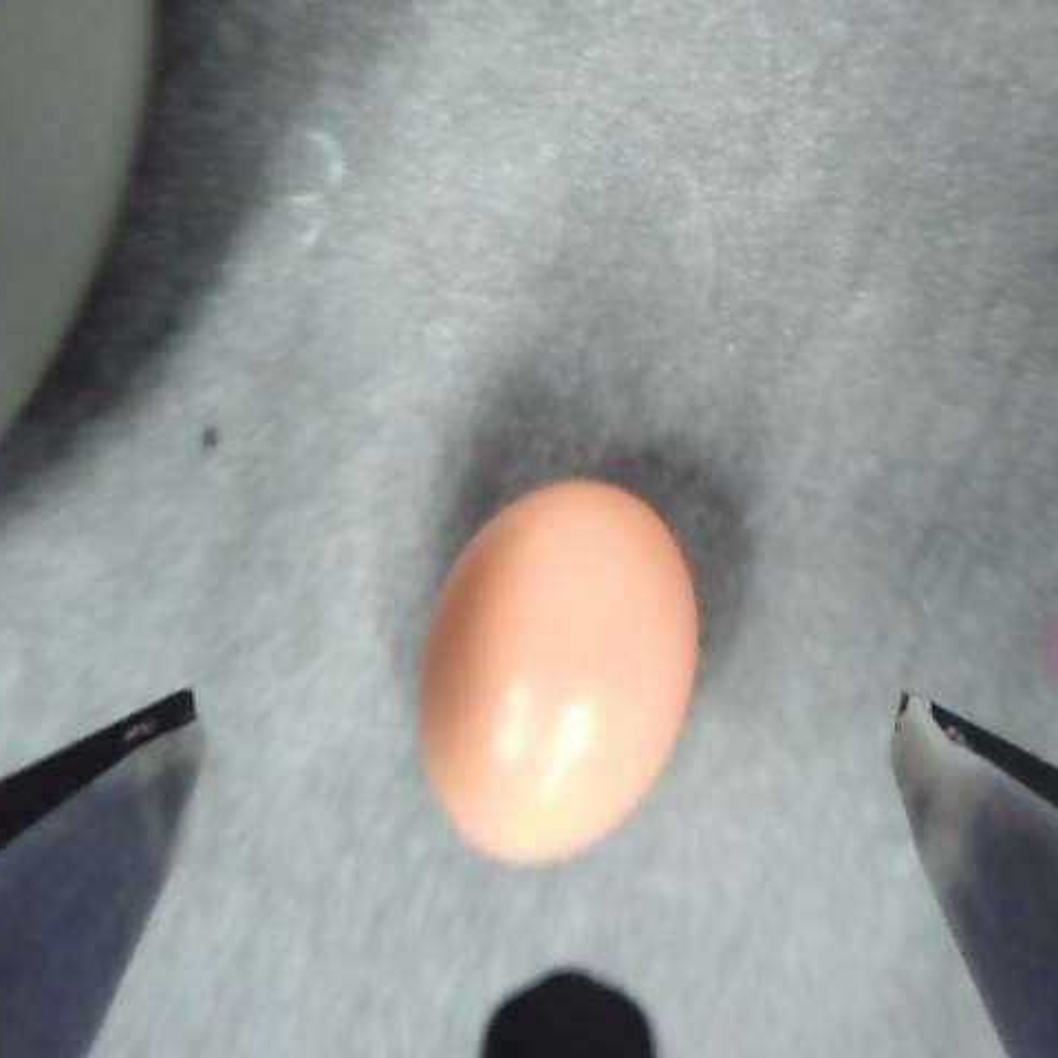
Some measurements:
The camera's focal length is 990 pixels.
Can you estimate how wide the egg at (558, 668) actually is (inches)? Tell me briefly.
Looks like 1.7in.
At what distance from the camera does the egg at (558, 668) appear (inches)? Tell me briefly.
5.8in, roughly.
